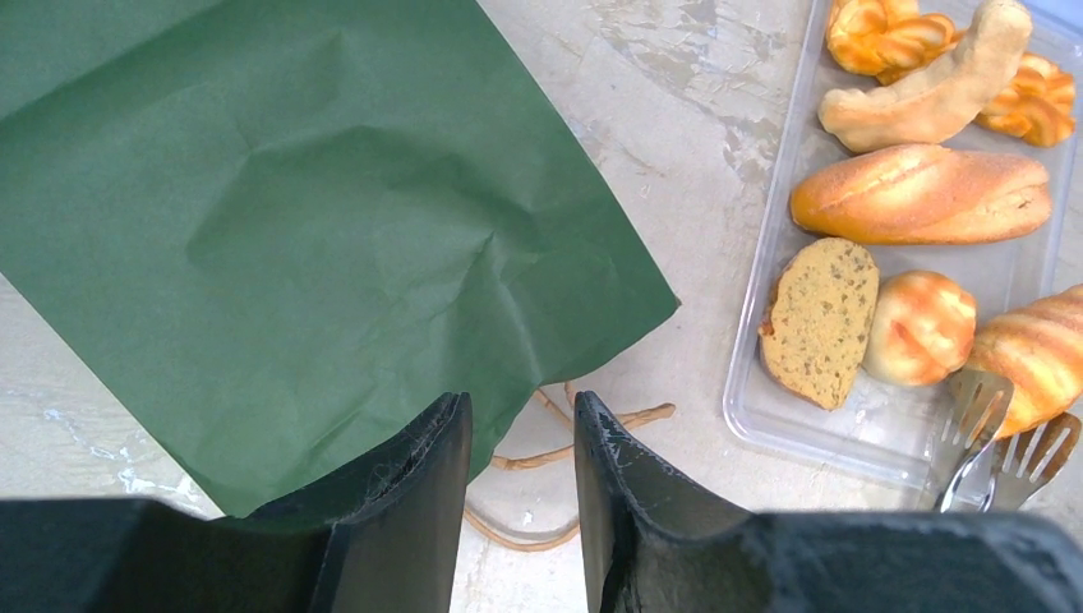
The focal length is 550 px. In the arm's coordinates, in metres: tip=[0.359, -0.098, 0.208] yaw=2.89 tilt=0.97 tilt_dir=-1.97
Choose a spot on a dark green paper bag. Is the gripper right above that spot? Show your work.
Dark green paper bag: pixel (317, 235)
Spot straight below the gripper: (493, 392)
Gap right in the image ≈ -0.069 m
Gap up in the image ≈ 0.061 m
Image right, in the arm's axes = (cos(yaw), sin(yaw)) = (cos(2.89), sin(2.89)) = (-0.969, 0.249)
Image up, in the arm's axes = (-sin(yaw), cos(yaw)) = (-0.249, -0.969)
Move = gap right * image right + gap up * image up = -0.069 * (-0.969, 0.249) + 0.061 * (-0.249, -0.969) = (0.052, -0.076) m
New position = tip + move = (0.359, -0.098) + (0.052, -0.076) = (0.411, -0.174) m
Distance to move = sqrt(0.052^2 + (-0.076)^2) = 0.092 m
Lined up (within 0.02 m)? 0.092 >= 0.02, so no
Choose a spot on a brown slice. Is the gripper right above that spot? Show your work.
Brown slice: pixel (814, 328)
Spot straight below the gripper: (493, 392)
Gap right in the image ≈ 0.221 m
Gap up in the image ≈ 0.037 m
Image right, in the arm's axes = (cos(yaw), sin(yaw)) = (cos(2.89), sin(2.89)) = (-0.969, 0.249)
Image up, in the arm's axes = (-sin(yaw), cos(yaw)) = (-0.249, -0.969)
Move = gap right * image right + gap up * image up = 0.221 * (-0.969, 0.249) + 0.037 * (-0.249, -0.969) = (-0.223, 0.019) m
New position = tip + move = (0.359, -0.098) + (-0.223, 0.019) = (0.136, -0.079) m
Distance to move = sqrt((-0.223)^2 + 0.019^2) = 0.224 m
Lined up (within 0.02 m)? 0.224 >= 0.02, so no
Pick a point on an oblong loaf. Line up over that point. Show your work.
Oblong loaf: pixel (912, 194)
Spot straight below the gripper: (493, 392)
Gap right in the image ≈ 0.274 m
Gap up in the image ≈ 0.122 m
Image right, in the arm's axes = (cos(yaw), sin(yaw)) = (cos(2.89), sin(2.89)) = (-0.969, 0.249)
Image up, in the arm's axes = (-sin(yaw), cos(yaw)) = (-0.249, -0.969)
Move = gap right * image right + gap up * image up = 0.274 * (-0.969, 0.249) + 0.122 * (-0.249, -0.969) = (-0.296, -0.050) m
New position = tip + move = (0.359, -0.098) + (-0.296, -0.050) = (0.063, -0.148) m
Distance to move = sqrt((-0.296)^2 + (-0.050)^2) = 0.300 m
Lined up before the move (within 0.02 m)? 0.300 >= 0.02, so no
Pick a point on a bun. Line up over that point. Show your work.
Bun: pixel (926, 312)
Spot straight below the gripper: (493, 392)
Gap right in the image ≈ 0.290 m
Gap up in the image ≈ 0.048 m
Image right, in the arm's axes = (cos(yaw), sin(yaw)) = (cos(2.89), sin(2.89)) = (-0.969, 0.249)
Image up, in the arm's axes = (-sin(yaw), cos(yaw)) = (-0.249, -0.969)
Move = gap right * image right + gap up * image up = 0.290 * (-0.969, 0.249) + 0.048 * (-0.249, -0.969) = (-0.293, 0.026) m
New position = tip + move = (0.359, -0.098) + (-0.293, 0.026) = (0.066, -0.072) m
Distance to move = sqrt((-0.293)^2 + 0.026^2) = 0.294 m
Lined up before the move (within 0.02 m)? 0.294 >= 0.02, so no
